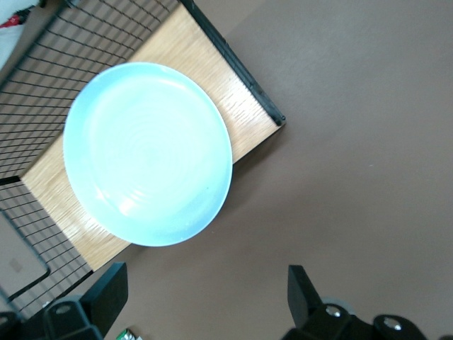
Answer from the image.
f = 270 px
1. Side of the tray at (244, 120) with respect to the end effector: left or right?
Right.
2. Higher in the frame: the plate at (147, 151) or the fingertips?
The plate at (147, 151).
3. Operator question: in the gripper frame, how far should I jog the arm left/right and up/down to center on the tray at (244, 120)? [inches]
Right: 1.1 in, then up: 3.8 in.
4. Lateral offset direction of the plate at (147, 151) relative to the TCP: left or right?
Left.
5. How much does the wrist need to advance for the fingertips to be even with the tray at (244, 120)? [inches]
About 4.7 in.
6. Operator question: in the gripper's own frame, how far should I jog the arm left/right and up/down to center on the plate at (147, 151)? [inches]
Left: 3.0 in, then up: 2.5 in.
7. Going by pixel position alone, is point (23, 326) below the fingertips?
Yes.
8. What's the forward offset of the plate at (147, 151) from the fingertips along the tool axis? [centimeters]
About 14.6 cm.
